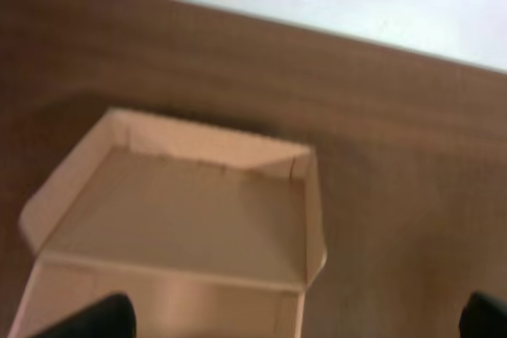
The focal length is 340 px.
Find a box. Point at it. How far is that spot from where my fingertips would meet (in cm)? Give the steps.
Where the fingertips would meet: at (300, 308), depth ≈ 9.5 cm
Box: at (171, 217), depth ≈ 29.3 cm
Ahead = object depth - fingertip depth = 29.3 - 9.5 = 19.8 cm
Right of the fingertips ≈ -11.4 cm
Down from the fingertips ≈ -0.9 cm
Distance = sqrt(ahead^2 + right^2 + down^2) = sqrt(19.8^2 + (-11.4)^2 + (-0.9)^2) = 22.9 cm
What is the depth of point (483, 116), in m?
0.48
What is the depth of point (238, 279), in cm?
26.5
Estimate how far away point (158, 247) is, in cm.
26.7
